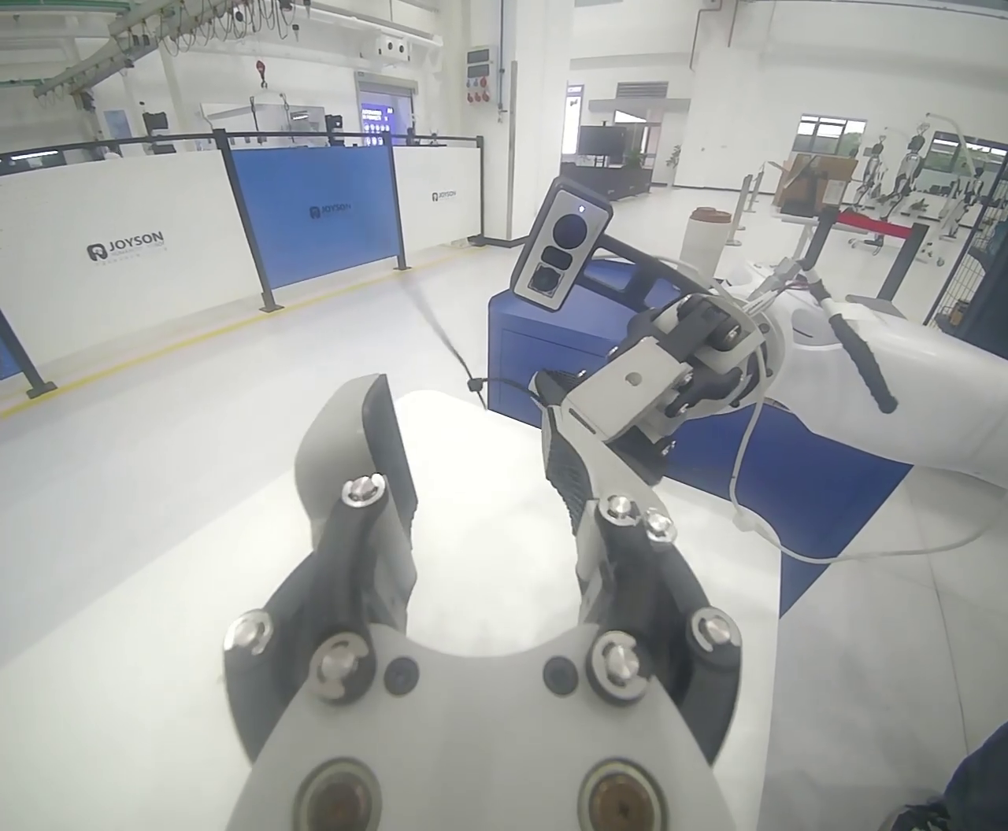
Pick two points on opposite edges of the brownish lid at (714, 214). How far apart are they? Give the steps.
True size ≈ 7.1 cm
Edge pixels: (692, 212), (731, 216)
Apparent size = sqrt((731 - 692)^2 + (216 - 212)^2) = 39 px
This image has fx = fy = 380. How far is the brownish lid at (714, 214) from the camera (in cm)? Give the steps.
Depth = focal length * true size / apparent size = 380 * 7.1 / 39 = 69.2 cm
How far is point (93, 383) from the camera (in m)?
2.063
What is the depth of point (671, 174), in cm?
542.5
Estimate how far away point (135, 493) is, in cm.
138.0
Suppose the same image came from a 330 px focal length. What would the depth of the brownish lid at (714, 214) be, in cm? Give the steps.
Depth = focal length * true size / apparent size = 330 * 7.1 / 39 = 60.1 cm
